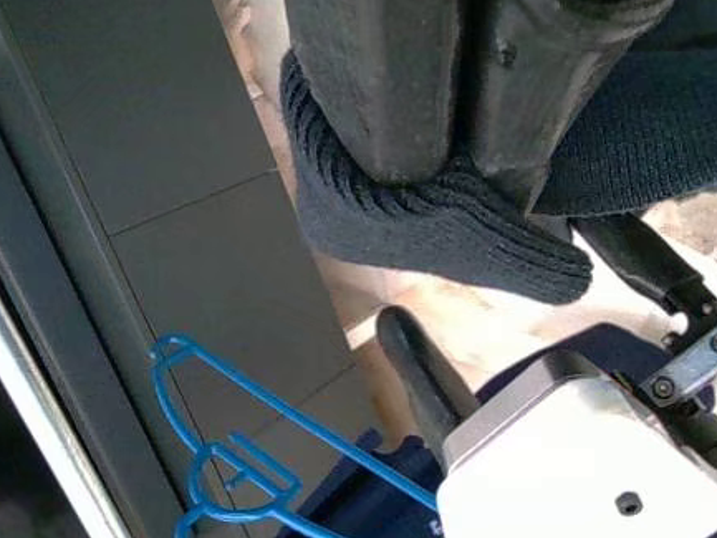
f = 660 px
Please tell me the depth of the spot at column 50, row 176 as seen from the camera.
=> 876 mm.
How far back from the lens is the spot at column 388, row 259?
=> 87 mm.
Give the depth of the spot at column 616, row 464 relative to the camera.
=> 129 mm.
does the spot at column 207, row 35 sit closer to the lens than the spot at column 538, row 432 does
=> No.
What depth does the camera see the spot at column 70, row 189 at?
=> 846 mm.
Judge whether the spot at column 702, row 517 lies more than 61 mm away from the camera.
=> Yes.
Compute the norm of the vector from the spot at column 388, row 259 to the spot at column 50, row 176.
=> 894 mm.
